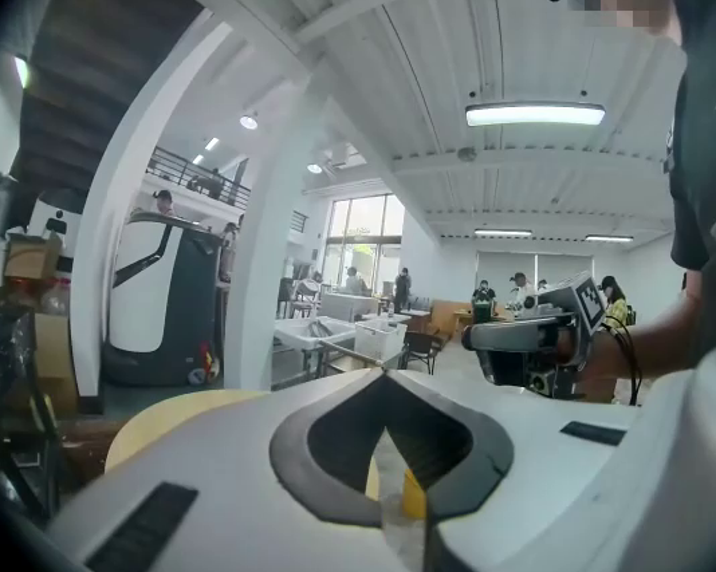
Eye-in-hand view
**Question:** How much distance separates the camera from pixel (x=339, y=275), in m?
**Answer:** It's 5.746 m away.

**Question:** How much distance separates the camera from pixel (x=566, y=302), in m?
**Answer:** It's 0.165 m away.

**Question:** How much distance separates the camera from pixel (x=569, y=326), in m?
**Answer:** It's 0.154 m away.

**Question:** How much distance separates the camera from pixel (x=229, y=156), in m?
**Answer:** It's 6.062 m away.

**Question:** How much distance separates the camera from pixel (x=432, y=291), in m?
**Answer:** It's 5.001 m away.

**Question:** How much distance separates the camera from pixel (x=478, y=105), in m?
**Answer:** It's 1.028 m away.

